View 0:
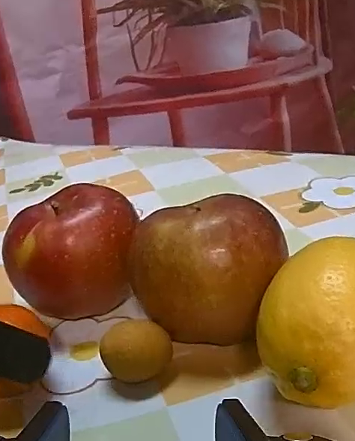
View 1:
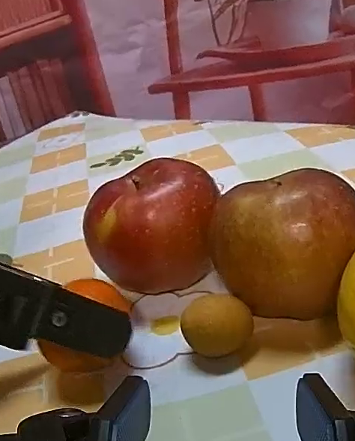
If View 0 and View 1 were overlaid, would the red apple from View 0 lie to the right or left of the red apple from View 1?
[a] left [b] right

a

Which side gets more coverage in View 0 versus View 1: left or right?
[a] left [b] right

b

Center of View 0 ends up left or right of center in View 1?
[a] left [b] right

b

